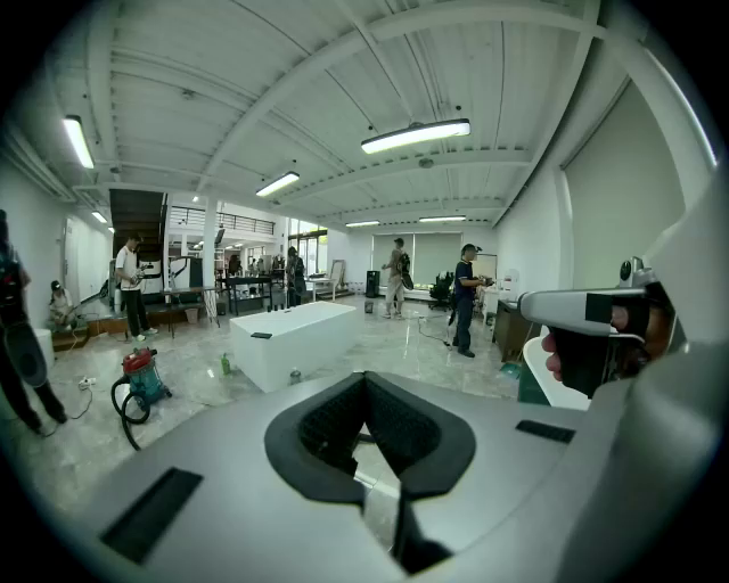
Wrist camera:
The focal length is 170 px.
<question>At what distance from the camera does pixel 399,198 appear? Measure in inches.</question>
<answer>It's about 147.0 inches away.</answer>
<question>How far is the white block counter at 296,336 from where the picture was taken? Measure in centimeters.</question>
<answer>154.0 centimeters or so.</answer>
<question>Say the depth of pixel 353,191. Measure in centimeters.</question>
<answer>The depth is 345.0 centimeters.</answer>
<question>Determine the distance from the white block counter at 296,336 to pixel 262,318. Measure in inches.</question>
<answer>Roughly 21.2 inches in a straight line.</answer>
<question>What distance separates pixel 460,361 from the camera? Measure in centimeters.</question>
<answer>201.1 centimeters or so.</answer>
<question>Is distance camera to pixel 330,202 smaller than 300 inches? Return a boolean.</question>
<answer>true</answer>
